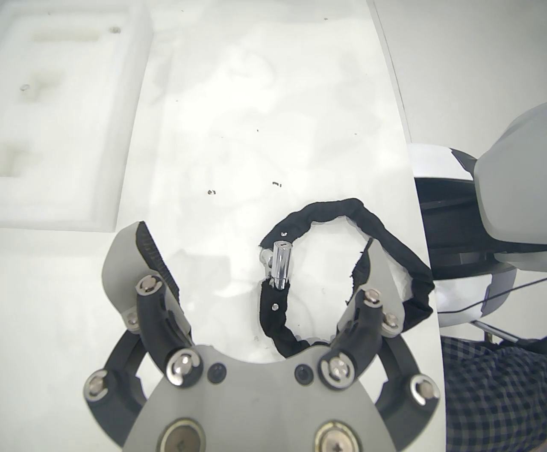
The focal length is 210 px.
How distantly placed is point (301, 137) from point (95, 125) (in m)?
0.239

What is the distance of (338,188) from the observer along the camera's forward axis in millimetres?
270

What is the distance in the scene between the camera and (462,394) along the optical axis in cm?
31.3

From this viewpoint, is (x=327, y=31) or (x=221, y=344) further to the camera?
(x=327, y=31)

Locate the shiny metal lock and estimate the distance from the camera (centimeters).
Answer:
(281, 265), 20.2 centimeters

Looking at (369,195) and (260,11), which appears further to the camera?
(260,11)

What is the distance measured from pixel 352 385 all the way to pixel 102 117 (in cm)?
29.1

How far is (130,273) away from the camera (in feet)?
0.263

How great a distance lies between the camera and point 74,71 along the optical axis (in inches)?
8.39

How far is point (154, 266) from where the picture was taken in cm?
9.3

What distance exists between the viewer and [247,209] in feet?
0.803

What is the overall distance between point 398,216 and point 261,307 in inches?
8.69

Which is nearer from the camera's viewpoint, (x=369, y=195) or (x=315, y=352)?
(x=315, y=352)

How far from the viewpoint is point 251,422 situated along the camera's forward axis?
49mm

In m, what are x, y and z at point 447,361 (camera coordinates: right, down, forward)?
(0.388, 0.274, 0.393)

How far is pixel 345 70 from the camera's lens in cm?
31.3

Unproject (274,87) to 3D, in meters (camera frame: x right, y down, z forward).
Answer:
(0.019, -0.204, 0.286)

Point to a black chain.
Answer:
[396,265]

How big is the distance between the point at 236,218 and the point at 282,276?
8.6cm
